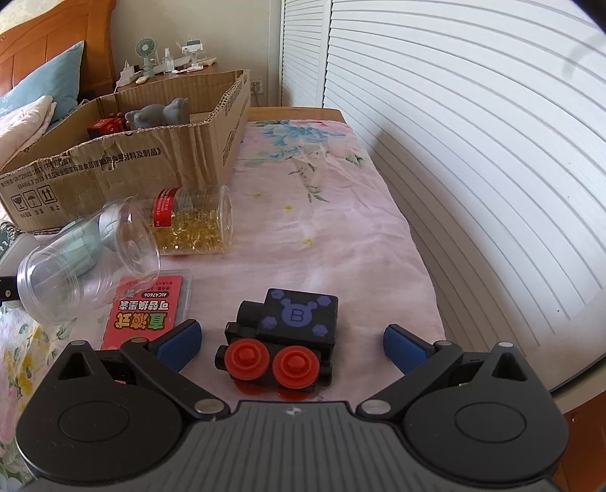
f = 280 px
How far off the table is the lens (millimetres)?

about 137 mm

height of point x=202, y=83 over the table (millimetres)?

about 58 mm

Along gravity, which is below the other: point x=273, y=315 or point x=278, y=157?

point x=278, y=157

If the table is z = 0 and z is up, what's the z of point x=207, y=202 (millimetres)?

about 32 mm

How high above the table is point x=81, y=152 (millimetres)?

about 76 mm

